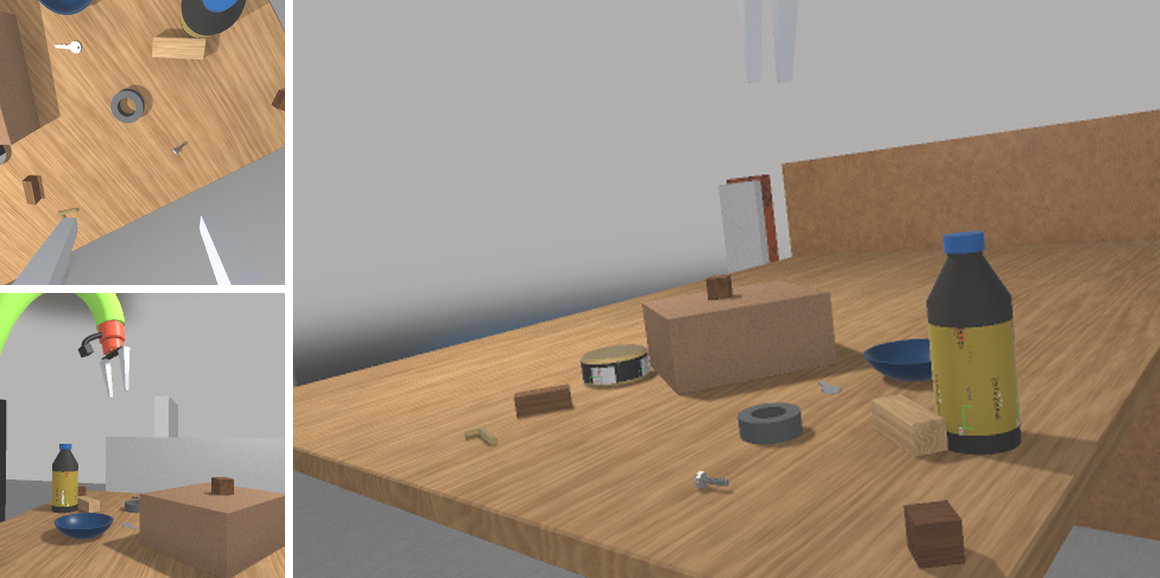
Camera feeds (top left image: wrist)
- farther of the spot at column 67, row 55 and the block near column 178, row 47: The spot at column 67, row 55.
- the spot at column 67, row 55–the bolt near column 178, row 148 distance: 25.1 centimeters.
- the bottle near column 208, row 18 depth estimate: 21.0 centimeters.
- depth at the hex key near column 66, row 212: 50.5 centimeters.
